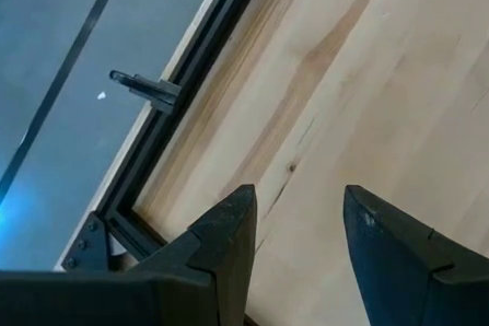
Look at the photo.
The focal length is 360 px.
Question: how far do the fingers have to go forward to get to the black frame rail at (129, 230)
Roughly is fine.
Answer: about 16 cm

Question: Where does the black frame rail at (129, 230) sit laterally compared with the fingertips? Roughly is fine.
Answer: left 13 cm

